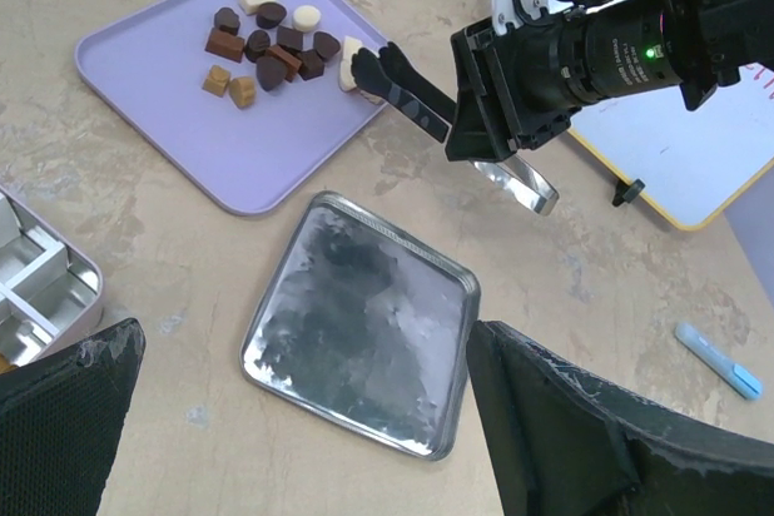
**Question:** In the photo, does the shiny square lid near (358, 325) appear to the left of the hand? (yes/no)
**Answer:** No

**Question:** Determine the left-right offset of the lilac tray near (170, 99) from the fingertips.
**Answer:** 0.147 meters to the left

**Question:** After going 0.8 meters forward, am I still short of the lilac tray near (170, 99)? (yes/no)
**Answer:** No

